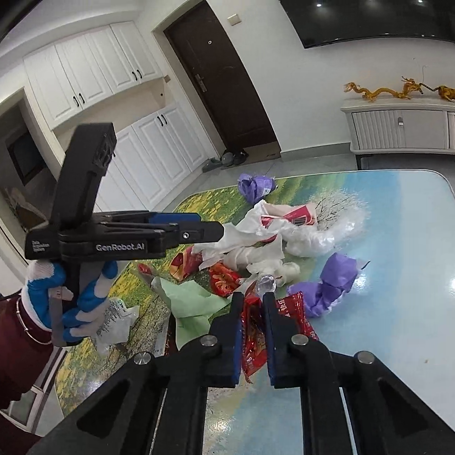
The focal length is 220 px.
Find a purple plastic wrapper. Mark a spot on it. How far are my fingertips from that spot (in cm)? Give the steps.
Where the fingertips would meet: at (254, 303), depth ≈ 12.9 cm
Purple plastic wrapper: at (254, 187), depth ≈ 33.8 cm
Forward = object depth - fingertip depth = 33.8 - 12.9 = 20.9 cm
Right of the fingertips ≈ 0.3 cm
Down from the fingertips ≈ -12.8 cm
Straight-line distance = √(forward² + right² + down²) = √(20.9² + 0.3² + (-12.8)²) = 24.5 cm
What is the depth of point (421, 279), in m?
0.15
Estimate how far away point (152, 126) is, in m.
1.79
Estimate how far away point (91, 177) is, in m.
0.12
